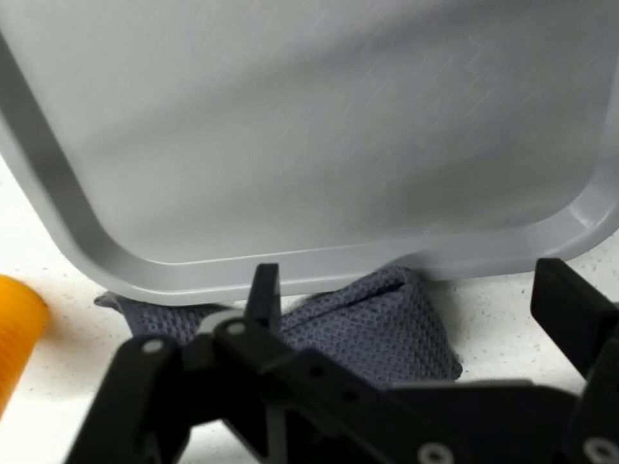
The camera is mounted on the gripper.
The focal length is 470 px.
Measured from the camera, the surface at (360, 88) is 21.6 centimetres away.
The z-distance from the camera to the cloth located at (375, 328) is 24.5 centimetres.
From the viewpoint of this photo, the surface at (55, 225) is 25.1 centimetres away.
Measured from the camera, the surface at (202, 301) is 28.0 centimetres away.
